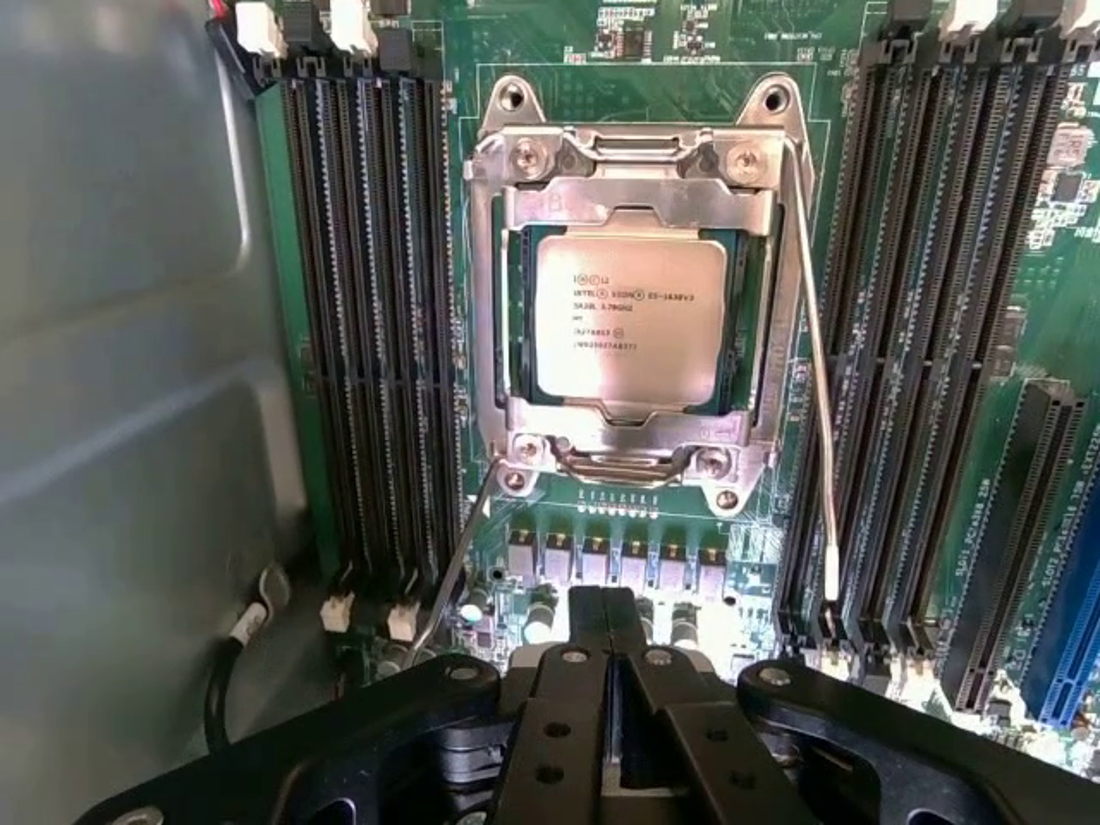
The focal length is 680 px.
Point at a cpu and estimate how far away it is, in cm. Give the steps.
Position in the image: (628, 317)
Endpoints: (531, 322), (722, 333)
Size in pixels = √((722 - 531)² + (333 - 322)²) = 191 px
Real size ≈ 4.5 cm
Distance from the camera = focal length · real size / size in pixels = 680 · 4.5 / 191 = 16.0 cm
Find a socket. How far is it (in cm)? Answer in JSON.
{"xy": [490, 344], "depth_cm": 17.1}
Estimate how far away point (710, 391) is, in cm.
16.1
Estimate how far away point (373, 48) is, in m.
0.139
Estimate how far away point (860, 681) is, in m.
0.174
